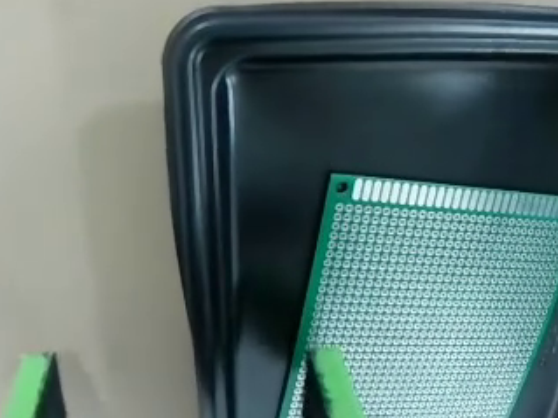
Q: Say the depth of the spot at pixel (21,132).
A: The camera is 0.135m from the spot at pixel (21,132).
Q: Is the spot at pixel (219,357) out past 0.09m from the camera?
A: Yes.
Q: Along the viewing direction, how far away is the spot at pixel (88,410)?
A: Looks like 0.165m.
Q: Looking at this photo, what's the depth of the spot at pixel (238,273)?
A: Roughly 0.157m.
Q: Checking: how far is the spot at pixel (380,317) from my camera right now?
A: It's roughly 0.171m from the lens.
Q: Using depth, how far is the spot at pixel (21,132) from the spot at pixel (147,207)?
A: That's roughly 0.035m.
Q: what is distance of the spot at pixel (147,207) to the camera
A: Approximately 0.147m.
